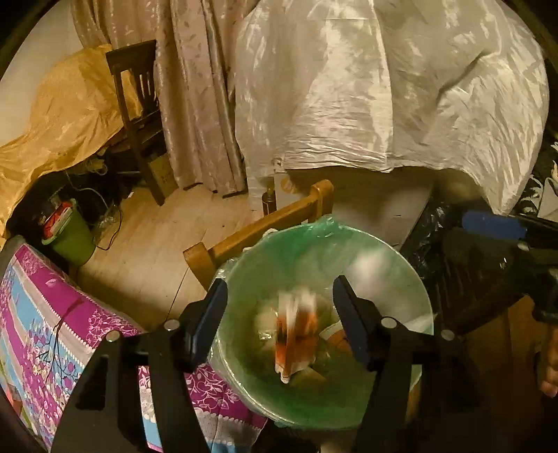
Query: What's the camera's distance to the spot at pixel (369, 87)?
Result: 25.9cm.
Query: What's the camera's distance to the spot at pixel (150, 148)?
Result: 100.3cm.
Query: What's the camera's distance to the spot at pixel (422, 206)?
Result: 57.7cm.
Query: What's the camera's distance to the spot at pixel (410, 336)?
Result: 6.4cm.
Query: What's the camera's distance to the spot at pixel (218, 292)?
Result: 10.1cm.
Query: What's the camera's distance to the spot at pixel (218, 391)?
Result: 18.9cm.
